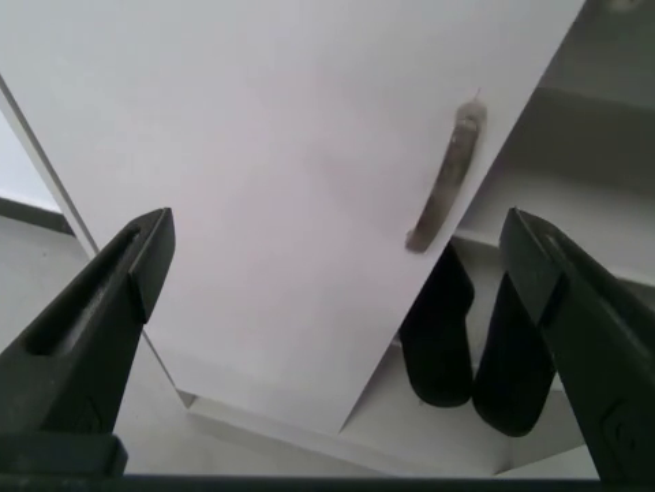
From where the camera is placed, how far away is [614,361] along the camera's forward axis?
0.262 ft

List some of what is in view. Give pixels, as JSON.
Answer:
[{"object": "black slippers", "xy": [437, 345]}]

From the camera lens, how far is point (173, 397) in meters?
0.73

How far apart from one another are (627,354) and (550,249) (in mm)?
32

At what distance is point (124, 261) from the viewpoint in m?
0.10

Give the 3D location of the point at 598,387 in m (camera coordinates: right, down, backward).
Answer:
(0.051, 0.027, -0.085)

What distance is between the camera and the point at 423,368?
46.1cm

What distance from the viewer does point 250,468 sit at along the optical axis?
0.68m

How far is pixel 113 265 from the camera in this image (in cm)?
9.5

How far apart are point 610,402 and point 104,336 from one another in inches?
3.67

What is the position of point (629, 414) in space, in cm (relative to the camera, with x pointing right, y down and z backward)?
(5.1, 2.8, -7.6)

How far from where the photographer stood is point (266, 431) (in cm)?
69.8

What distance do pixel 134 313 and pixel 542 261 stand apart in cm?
9.3

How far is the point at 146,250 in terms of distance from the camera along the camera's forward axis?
101mm
